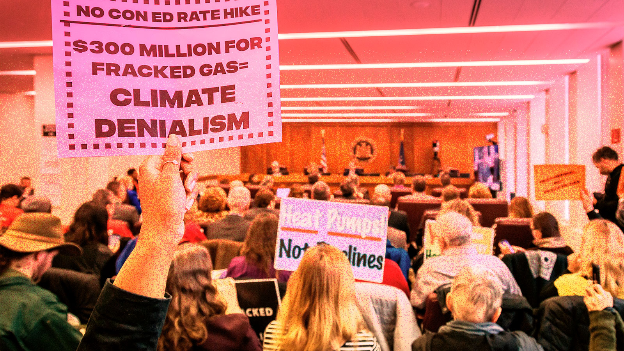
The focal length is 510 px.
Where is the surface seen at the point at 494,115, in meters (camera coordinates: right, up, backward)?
(5.97, 1.96, -16.69)

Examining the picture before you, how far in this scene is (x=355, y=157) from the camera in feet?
67.2

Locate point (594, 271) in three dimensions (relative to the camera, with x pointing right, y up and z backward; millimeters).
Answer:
(1362, -461, -2453)

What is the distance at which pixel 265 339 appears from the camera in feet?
6.70

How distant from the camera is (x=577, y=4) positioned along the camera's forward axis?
485 cm

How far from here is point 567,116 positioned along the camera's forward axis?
374 inches

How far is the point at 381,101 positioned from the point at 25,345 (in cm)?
1141

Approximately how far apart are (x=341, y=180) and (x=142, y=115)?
14445mm

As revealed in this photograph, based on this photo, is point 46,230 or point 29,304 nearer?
point 29,304

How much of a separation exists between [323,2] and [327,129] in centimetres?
1564

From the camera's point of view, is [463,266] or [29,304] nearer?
[29,304]

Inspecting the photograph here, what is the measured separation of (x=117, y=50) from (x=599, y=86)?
7920mm

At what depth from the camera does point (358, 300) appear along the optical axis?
2541mm

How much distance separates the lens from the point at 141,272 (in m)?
0.75

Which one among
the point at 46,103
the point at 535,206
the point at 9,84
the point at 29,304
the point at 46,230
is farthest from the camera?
the point at 535,206

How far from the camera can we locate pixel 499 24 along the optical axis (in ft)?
18.3

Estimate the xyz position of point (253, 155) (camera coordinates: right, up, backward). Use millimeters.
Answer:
(-2382, 799, -20672)

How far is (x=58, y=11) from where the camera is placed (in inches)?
40.1

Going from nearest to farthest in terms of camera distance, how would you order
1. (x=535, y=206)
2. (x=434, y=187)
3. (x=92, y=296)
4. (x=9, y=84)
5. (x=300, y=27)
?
(x=92, y=296) → (x=300, y=27) → (x=9, y=84) → (x=535, y=206) → (x=434, y=187)

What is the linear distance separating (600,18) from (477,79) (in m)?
3.98

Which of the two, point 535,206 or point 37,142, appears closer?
point 37,142

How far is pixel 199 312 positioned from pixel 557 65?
7727 mm

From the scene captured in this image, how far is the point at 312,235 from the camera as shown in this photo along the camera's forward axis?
3178mm
